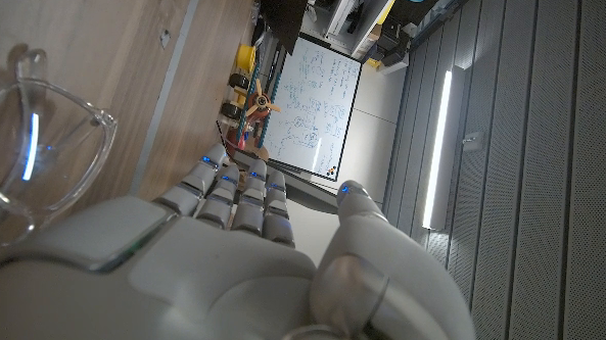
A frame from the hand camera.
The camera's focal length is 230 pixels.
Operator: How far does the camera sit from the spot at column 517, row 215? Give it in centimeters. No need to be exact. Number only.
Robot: 128
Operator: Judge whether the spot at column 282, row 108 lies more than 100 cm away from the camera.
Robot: yes
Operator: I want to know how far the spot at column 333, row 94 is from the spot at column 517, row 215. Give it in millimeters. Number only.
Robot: 1540
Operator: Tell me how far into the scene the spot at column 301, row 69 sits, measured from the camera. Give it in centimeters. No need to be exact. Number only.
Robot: 214
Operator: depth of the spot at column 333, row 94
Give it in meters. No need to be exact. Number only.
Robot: 2.19
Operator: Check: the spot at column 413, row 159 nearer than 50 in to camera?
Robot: no
